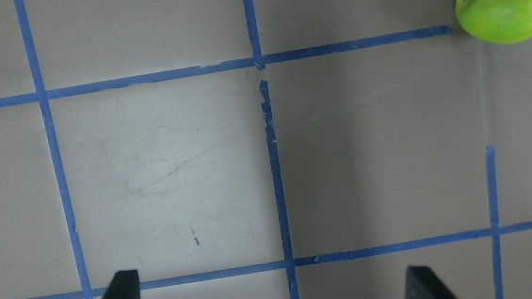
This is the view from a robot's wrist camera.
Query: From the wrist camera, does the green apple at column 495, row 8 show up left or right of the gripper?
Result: Right
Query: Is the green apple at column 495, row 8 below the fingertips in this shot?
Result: No
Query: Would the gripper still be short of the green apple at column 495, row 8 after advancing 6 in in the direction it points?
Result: Yes
